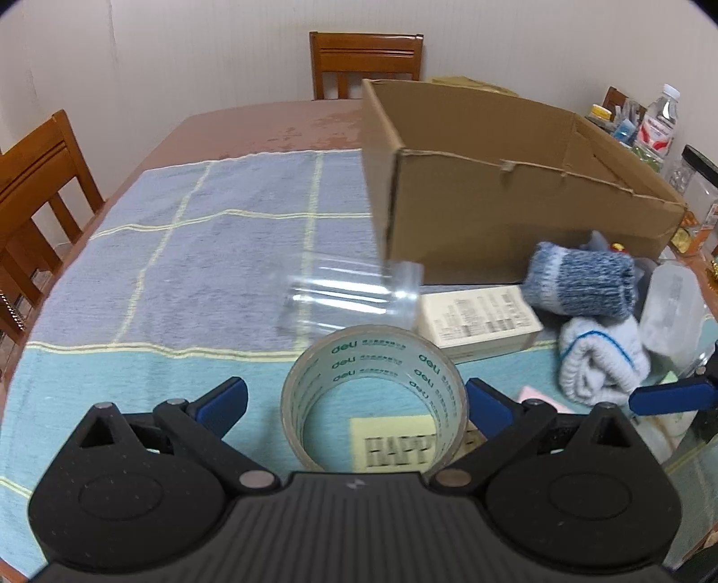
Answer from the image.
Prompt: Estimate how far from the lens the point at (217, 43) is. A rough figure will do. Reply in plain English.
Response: About 33 inches from the camera.

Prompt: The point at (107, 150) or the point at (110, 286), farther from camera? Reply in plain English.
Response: The point at (107, 150) is farther.

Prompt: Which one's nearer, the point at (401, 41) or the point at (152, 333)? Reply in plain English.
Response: That would be the point at (152, 333).

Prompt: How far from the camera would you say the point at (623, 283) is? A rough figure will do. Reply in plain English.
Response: Around 6 inches.

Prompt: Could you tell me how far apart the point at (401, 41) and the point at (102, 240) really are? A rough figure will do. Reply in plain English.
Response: Somewhere around 43 inches.

